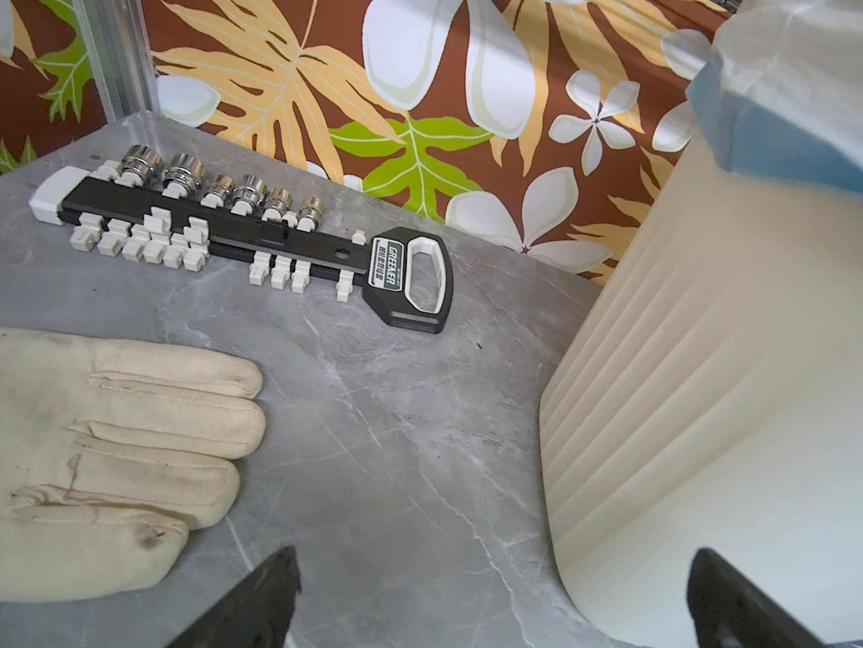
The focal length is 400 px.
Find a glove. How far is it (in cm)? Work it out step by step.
Location: (85, 439)
Opposite edges: (95, 339), (95, 596)
Size in the image = 596 - 339 = 257 px
True size: about 13.7 cm
Depth = focal length * true size / size in the image = 400 * 13.7 / 257 = 21.3 cm
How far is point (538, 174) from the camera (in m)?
0.481
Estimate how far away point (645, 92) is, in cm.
41.6
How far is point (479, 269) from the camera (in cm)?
46.1
